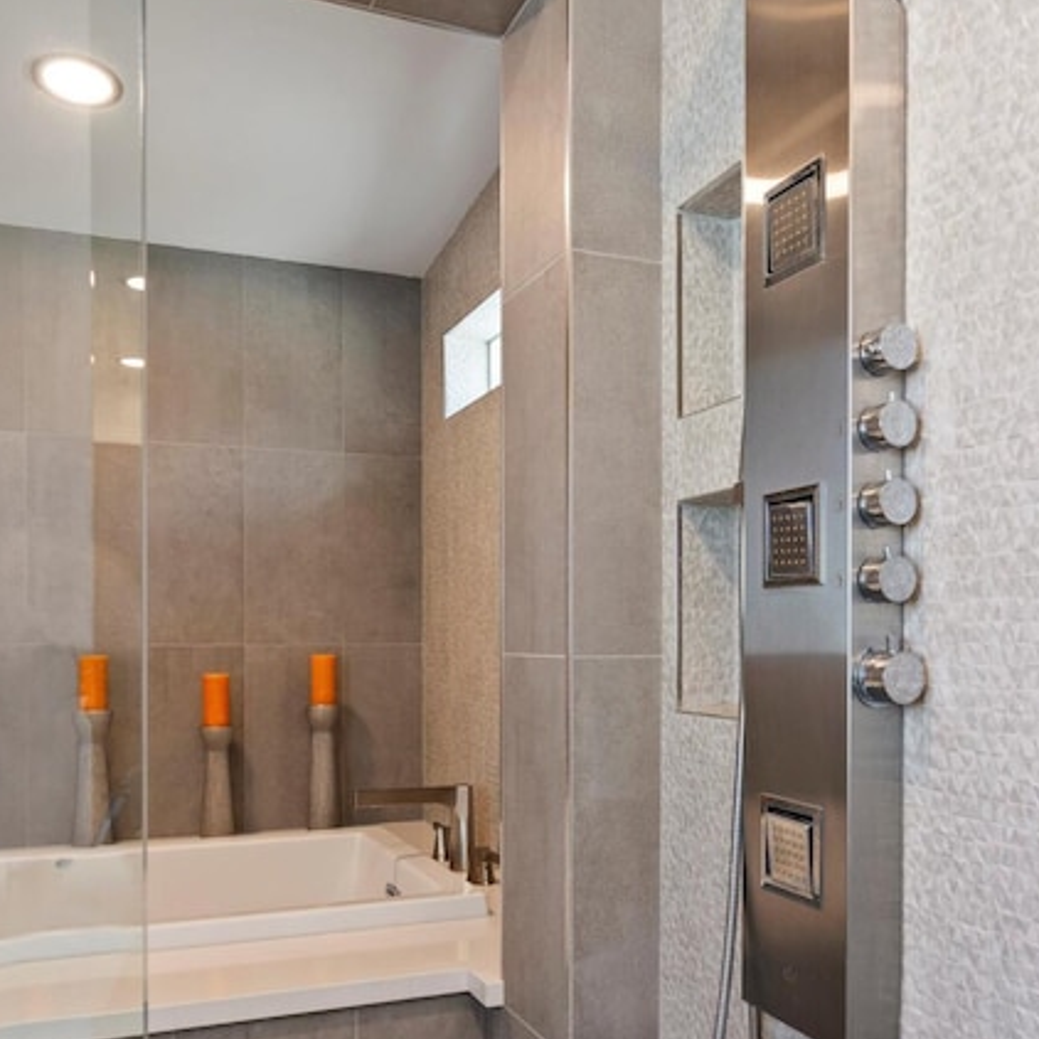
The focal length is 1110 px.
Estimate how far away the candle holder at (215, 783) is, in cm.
328.9
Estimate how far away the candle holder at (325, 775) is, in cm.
338.9
